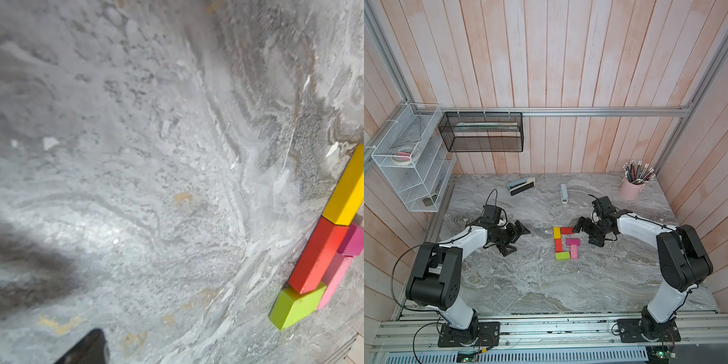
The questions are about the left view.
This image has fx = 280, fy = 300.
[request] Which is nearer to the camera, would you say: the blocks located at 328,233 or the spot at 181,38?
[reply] the spot at 181,38
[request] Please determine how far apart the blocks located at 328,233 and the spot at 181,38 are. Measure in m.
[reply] roughly 0.17 m
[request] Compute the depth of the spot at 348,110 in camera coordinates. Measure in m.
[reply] roughly 0.16 m
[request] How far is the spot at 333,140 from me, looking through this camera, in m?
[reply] roughly 0.16 m
